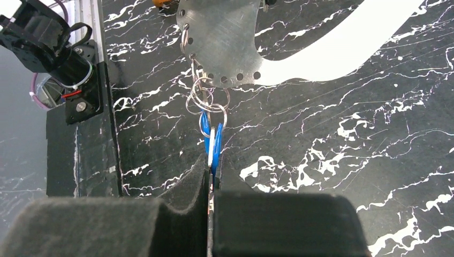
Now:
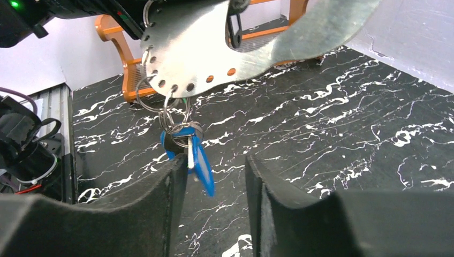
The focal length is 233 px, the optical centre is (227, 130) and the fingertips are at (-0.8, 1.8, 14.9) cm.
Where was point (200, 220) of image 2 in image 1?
[223, 137]
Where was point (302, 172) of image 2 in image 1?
[340, 99]
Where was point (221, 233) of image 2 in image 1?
[243, 152]
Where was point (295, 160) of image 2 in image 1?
[334, 85]
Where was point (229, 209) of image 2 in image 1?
[253, 129]
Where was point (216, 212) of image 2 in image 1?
[240, 132]
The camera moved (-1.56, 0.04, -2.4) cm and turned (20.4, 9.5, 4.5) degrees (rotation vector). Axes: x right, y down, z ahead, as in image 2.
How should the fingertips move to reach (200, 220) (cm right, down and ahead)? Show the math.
In image 1: (223, 137)
Lens distortion: small
Without the rotation = (223, 137) rotated by (-20.4, -9.5, -4.5) degrees = (186, 228)
Parallax in x = 186 − 200 = -14 px
Pixels from centre = 186 − 227 = -41 px
Depth = (focal length × move right − pixels from centre × move ahead) / parallax = (233 × (-1.56) − (-41) × (-2.4)) / (-14) = (-363.48 − 98.4) / (-14) = -461.88 / (-14) = 33.0 cm
Right of the camera = (x − centre x) × depth / focal length = (200 − 227) × 33.0 / 233 = -3.8 cm
Down from the camera = (y − centre y) × depth / focal length = (220 − 130) × 33.0 / 233 = 12.7 cm
Offset = (right, down, depth) − fingertips = (-3.8, 12.7, 33.0) − (-0.8, 1.8, 14.9) = (-3.0, 10.9, 18.1) cm
Is that point where the fingertips would close? no
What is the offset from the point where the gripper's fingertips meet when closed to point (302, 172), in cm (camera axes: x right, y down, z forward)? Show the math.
In image 1: (340, 99)
Lens distortion: small
Without the rotation = (340, 99) rotated by (-20.4, -9.5, -4.5) degrees = (297, 175)
Parallax in x = 297 − 302 = -5 px, too small to triangulate
Depth ≈ 36.5 cm
Right of the camera ≈ 11.9 cm
Down from the camera ≈ 6.6 cm
Offset = (right, down, depth) − fingertips = (11.9, 6.6, 36.5) − (-0.8, 1.8, 14.9) = (12.7, 4.8, 21.6) cm
Is that point where the fingertips would close? no
